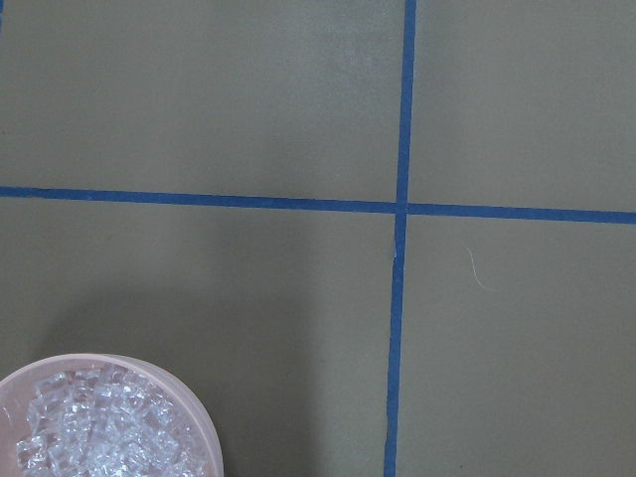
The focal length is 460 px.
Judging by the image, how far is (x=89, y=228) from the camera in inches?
17.02

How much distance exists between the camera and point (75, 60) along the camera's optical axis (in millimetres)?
444

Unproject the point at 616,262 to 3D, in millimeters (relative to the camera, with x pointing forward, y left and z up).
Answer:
(400, -259, -23)

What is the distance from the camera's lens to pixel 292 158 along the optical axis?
0.424 metres

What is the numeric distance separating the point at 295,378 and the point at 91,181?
265mm

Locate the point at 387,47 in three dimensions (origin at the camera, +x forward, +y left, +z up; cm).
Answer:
(42.5, -6.3, 17.6)

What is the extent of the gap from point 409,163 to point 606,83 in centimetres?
18.9

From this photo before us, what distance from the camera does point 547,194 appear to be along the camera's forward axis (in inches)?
16.02

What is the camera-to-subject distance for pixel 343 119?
42.3 cm

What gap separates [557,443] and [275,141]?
36.3 centimetres

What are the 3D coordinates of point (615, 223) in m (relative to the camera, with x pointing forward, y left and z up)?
(0.402, -0.260, 0.012)

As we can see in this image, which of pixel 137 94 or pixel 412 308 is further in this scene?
pixel 137 94

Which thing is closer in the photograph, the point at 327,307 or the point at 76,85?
the point at 327,307

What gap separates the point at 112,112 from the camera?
0.438 meters

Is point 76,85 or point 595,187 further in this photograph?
point 76,85

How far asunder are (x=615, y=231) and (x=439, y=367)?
19.5cm

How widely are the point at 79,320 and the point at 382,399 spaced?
28.7 centimetres

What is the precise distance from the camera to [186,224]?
42.7 cm

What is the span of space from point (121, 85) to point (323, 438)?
37.7cm

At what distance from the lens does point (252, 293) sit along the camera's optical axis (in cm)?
41.9

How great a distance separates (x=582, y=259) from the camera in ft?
1.317
